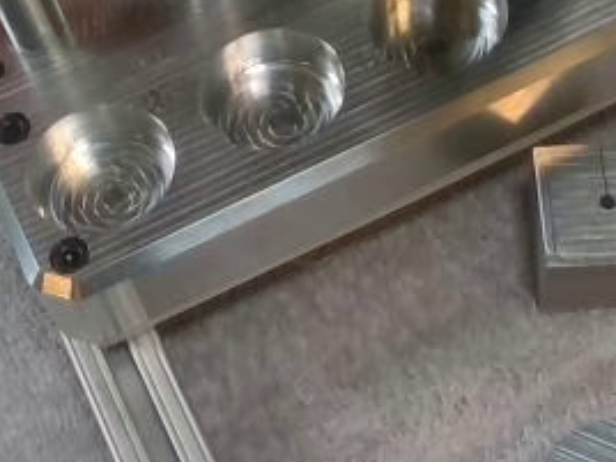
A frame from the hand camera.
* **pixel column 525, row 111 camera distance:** 40.0 cm
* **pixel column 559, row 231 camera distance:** 39.2 cm
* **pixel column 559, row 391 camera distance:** 39.9 cm
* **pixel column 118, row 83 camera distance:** 39.7 cm
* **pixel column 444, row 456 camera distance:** 39.4 cm
